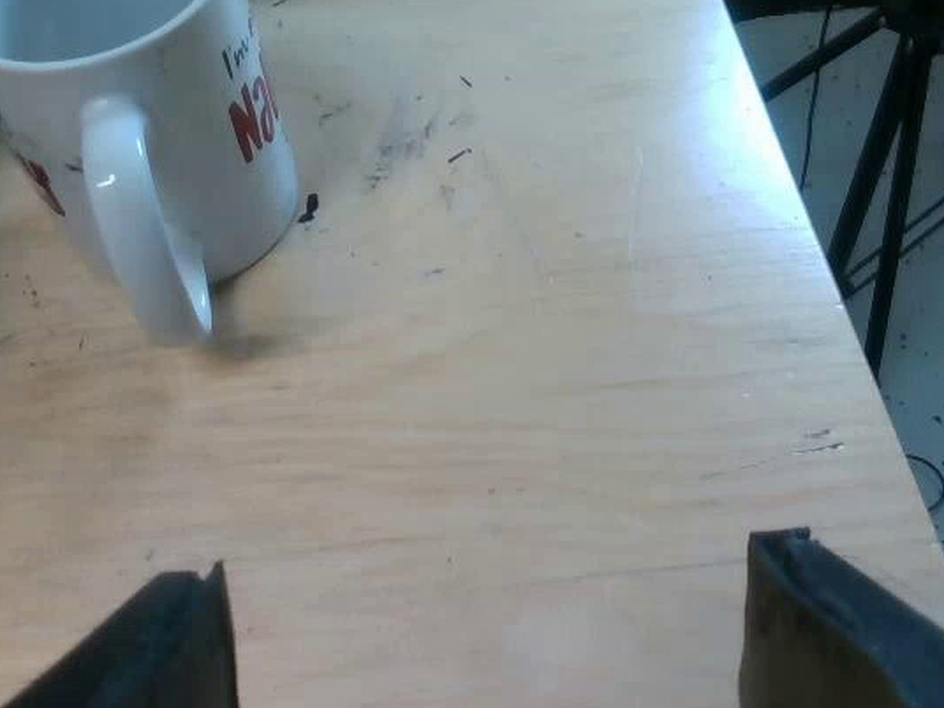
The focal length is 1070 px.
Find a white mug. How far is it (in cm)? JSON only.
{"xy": [129, 117], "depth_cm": 28.3}
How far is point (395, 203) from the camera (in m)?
0.371
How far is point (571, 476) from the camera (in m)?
0.309
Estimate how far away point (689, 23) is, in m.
0.409
